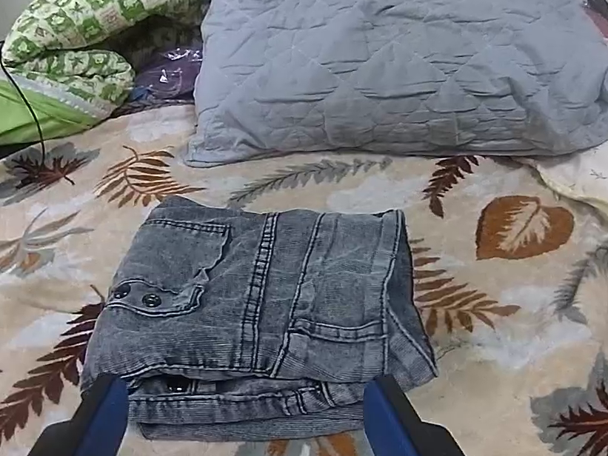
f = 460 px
Prompt: Which of the grey-blue pillow at pixel 388,48 and the green patterned quilt at pixel 84,26 is the camera farther from?
Response: the green patterned quilt

Prompt: Measured side to side, is the grey denim pants at pixel 262,307 larger than 20 cm? Return a boolean.
Response: true

Prompt: If I'm looking through this camera, how far away is the leaf-patterned bedspread at pixel 489,410?
Response: approximately 28.4 cm

